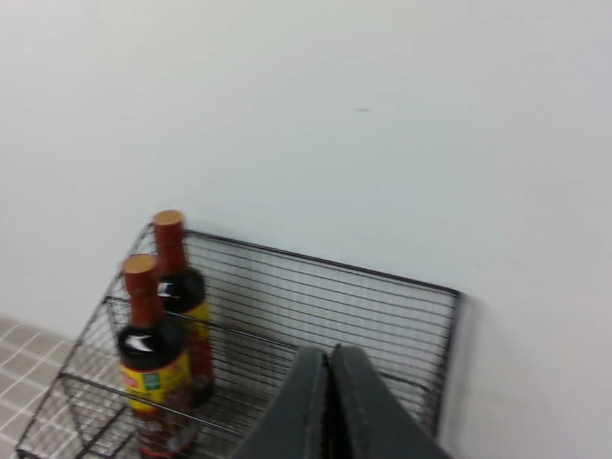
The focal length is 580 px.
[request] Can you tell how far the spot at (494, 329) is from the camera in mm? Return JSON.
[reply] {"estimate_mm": 533}
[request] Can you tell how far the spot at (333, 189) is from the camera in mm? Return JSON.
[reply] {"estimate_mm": 530}
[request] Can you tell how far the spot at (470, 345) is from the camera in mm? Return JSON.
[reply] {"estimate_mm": 555}
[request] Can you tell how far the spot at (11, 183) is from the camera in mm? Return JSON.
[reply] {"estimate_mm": 743}
